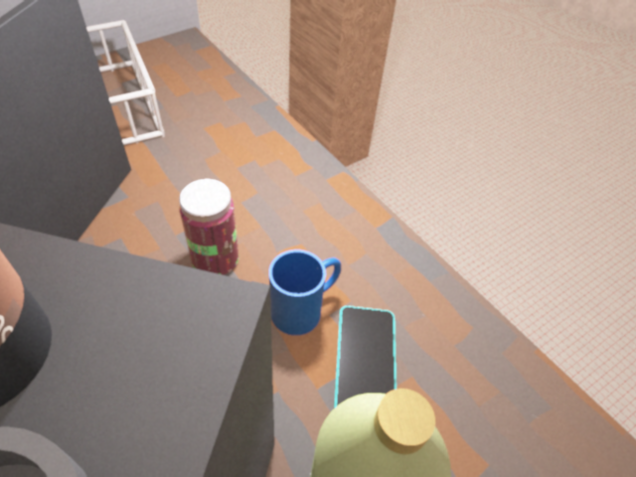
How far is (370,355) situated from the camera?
2.015ft

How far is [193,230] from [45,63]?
0.267 metres

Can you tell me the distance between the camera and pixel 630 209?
78.78 inches

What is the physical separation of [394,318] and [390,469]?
382mm

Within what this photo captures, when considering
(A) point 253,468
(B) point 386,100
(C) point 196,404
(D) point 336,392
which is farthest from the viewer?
(B) point 386,100

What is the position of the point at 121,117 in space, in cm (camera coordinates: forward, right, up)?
(90.4, -37.8, 23.2)

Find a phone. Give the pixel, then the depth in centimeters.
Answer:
[365, 353], 61.5 centimeters

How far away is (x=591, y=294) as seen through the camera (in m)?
1.724

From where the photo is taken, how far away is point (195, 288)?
294 mm

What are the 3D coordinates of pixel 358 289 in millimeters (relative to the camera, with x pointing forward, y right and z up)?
(686, 55, -72)

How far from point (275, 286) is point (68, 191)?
0.338 m

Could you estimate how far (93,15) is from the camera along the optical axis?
0.982 meters

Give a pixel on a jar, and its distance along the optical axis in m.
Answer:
(210, 226), 0.595 m

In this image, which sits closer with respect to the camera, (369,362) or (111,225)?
(369,362)

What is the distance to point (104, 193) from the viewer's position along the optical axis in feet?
2.450

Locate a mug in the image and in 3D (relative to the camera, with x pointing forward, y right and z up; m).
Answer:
(299, 280), at (0.650, -0.026, -0.057)

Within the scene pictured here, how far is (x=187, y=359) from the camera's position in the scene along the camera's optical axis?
26.5 centimetres

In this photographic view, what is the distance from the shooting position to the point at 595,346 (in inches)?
62.84

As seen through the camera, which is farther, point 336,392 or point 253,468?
point 336,392

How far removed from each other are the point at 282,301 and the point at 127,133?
1.669ft
